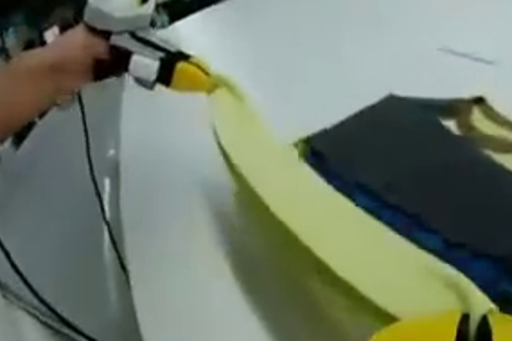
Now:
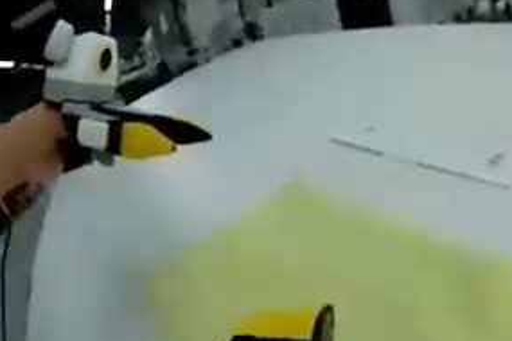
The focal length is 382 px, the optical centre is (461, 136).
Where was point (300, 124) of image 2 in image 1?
[406, 36]
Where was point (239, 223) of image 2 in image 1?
[374, 100]
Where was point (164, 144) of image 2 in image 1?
moved
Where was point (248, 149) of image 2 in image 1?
[360, 51]
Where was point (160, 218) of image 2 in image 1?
[282, 98]
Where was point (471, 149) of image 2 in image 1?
out of view
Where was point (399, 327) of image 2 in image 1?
out of view
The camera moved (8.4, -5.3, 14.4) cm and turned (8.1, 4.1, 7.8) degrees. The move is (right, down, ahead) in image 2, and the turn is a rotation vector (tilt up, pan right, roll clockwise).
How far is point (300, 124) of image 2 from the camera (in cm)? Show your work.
Match in image 1: (406, 36)
Lens distortion: too large to triangulate
Depth: about 57.6 cm
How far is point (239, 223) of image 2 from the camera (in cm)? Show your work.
Match in image 1: (374, 100)
Lens distortion: too large to triangulate
Depth: about 35.2 cm
